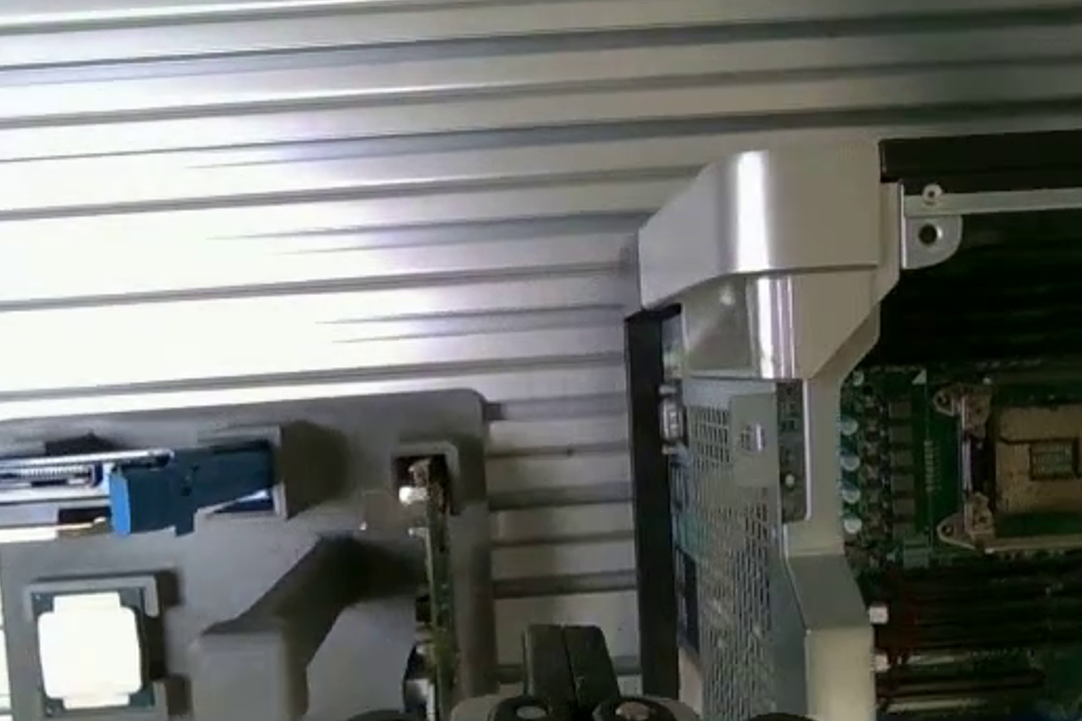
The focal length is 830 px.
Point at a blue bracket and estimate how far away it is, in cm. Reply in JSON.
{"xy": [152, 497], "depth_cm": 21.2}
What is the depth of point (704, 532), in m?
0.294
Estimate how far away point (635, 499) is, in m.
0.354
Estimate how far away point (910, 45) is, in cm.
36.0
